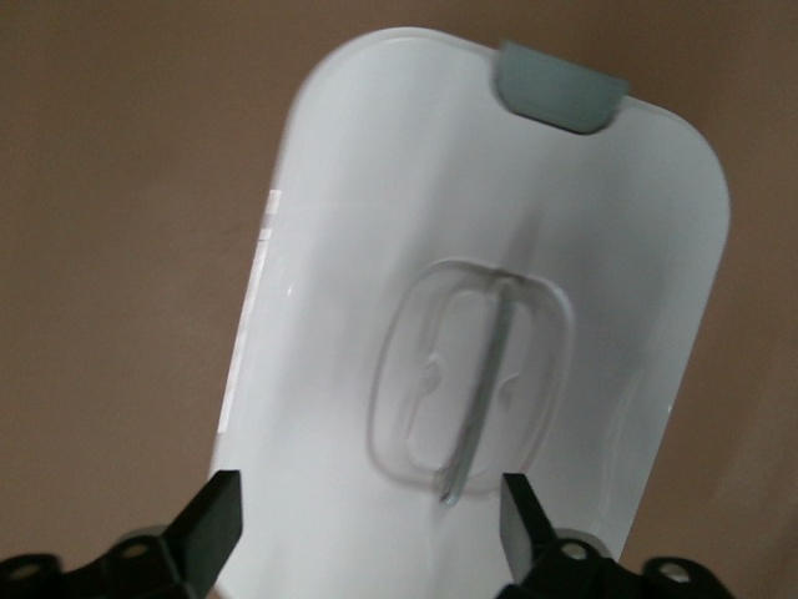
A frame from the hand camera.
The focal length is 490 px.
**Longest visible extent of the grey clip @ x=544, y=87? (Unit: cm) Number only.**
6.6

**Would you mind estimating how wide the grey clip @ x=544, y=87 is? (Unit: cm) Number only.**
3.1

**Judging from the image, how far is the lid @ x=480, y=283 from the grey clip @ x=544, y=87? (Unit: cm) Number only.**
10.7

